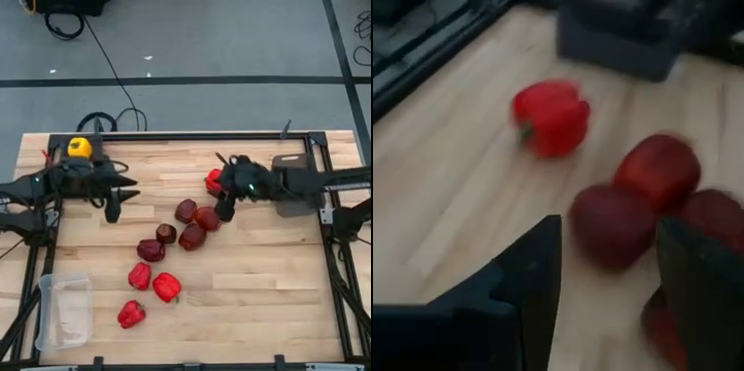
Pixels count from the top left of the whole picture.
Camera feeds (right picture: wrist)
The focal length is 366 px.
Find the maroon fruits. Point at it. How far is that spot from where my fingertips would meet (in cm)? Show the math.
Where the fingertips would meet: pixel (615, 235), depth ≈ 11.0 cm
Maroon fruits: pixel (606, 225), depth ≈ 29.4 cm
Forward = object depth - fingertip depth = 29.4 - 11.0 = 18.4 cm
Right of the fingertips ≈ 1.0 cm
Down from the fingertips ≈ 2.4 cm
Distance = √(forward² + right² + down²) = √(18.4² + 1.0² + 2.4²) = 18.6 cm
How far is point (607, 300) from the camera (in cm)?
30.6
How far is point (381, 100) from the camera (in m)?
0.409
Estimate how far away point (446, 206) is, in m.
0.346
